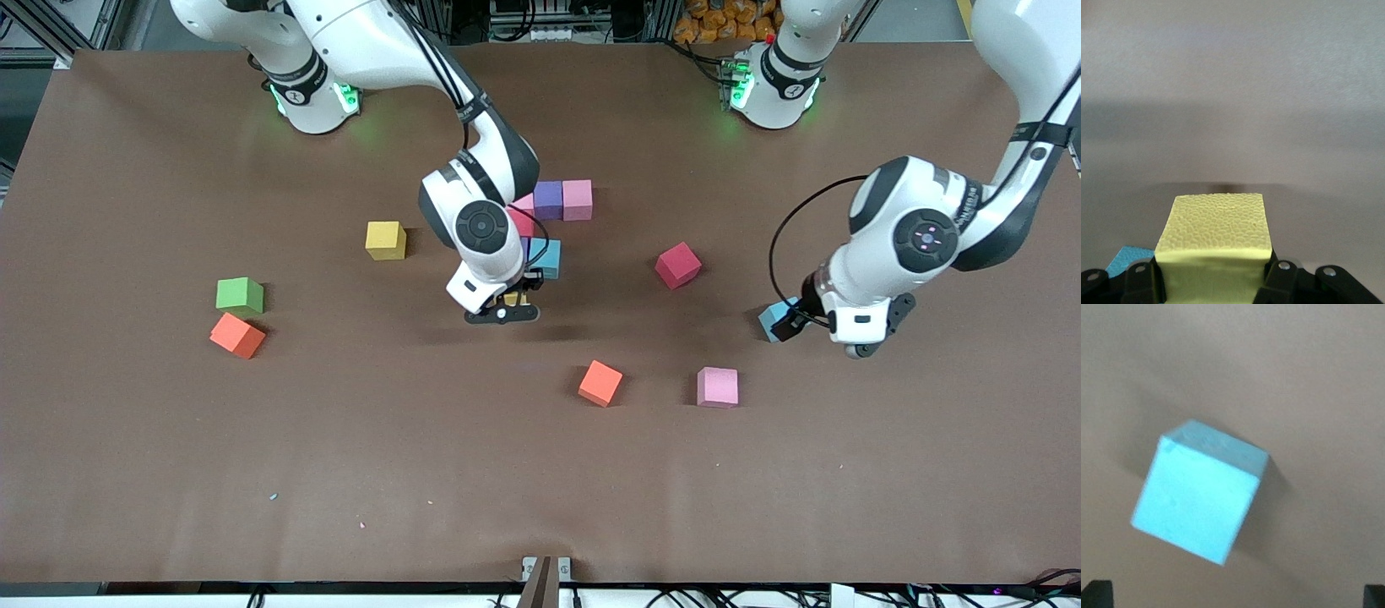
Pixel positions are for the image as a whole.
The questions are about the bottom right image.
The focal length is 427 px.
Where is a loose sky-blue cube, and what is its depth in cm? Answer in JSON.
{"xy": [1199, 490], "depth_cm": 24.1}
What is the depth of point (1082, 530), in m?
0.32
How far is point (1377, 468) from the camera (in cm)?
29.1
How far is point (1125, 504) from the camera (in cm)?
31.5
